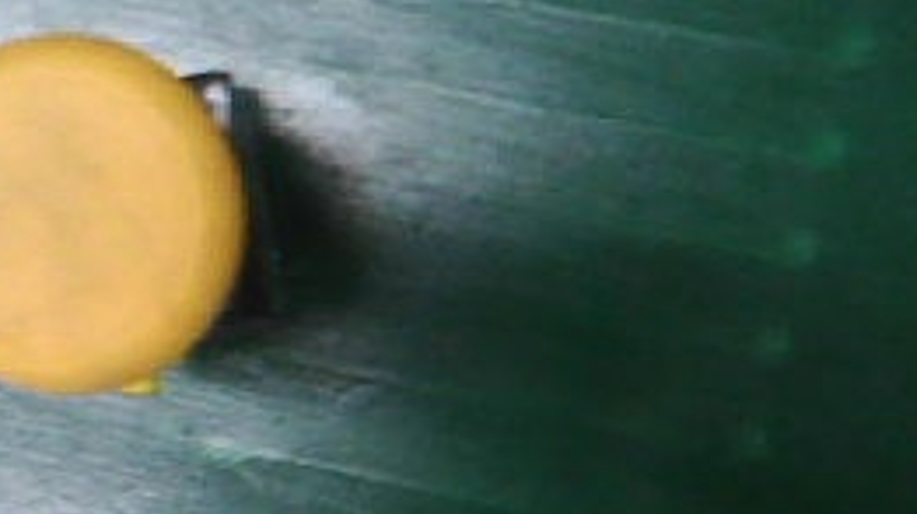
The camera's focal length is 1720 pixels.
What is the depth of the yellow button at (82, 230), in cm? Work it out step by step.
Physical size ≈ 3.7 cm
Opposite edges: (82, 36), (82, 393)
Size in the image = 393 - 36 = 357 px
Depth = focal length × physical size / size in the image = 1720 × 3.7 / 357 = 17.8 cm
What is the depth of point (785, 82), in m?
0.25
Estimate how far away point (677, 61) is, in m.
0.25
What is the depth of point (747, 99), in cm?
24.6
